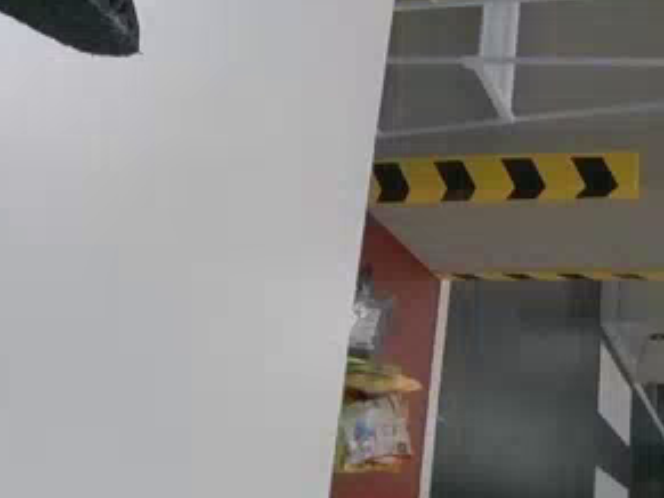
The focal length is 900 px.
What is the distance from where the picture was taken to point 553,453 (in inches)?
195.27

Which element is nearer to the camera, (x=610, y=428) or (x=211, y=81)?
(x=211, y=81)

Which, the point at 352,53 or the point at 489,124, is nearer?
the point at 352,53

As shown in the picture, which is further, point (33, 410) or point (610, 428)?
point (610, 428)

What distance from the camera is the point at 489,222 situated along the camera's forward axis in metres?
2.57

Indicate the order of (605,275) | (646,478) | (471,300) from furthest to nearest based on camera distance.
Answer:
1. (646,478)
2. (471,300)
3. (605,275)

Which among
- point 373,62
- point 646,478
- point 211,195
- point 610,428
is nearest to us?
point 211,195

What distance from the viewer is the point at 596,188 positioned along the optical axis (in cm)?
223.8

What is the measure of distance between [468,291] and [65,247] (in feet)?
10.87

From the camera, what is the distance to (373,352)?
2288 millimetres

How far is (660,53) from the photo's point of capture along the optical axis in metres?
2.24

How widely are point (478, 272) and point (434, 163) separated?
725mm

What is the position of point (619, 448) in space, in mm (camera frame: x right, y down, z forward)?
(2389, 1677, 7203)

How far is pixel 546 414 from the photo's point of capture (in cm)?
480.1

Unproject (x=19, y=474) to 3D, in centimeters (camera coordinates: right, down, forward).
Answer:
(-11.2, 8.2, 34.8)

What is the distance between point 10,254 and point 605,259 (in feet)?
8.40

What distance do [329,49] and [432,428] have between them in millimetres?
2697

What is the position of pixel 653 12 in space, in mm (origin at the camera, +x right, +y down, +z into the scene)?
(847, -630, 2289)

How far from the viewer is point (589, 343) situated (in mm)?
6036

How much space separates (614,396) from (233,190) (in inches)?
279.15

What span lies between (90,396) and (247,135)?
0.567 ft

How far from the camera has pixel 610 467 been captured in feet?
22.01

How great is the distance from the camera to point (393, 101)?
2520mm
